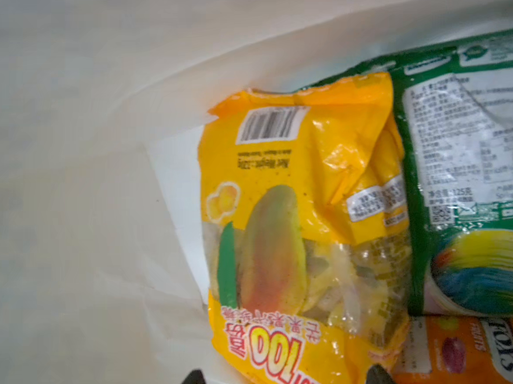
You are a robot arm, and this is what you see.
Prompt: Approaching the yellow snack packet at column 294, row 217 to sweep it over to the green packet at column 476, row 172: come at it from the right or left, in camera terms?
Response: left

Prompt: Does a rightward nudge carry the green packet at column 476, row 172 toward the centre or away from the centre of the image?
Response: away from the centre

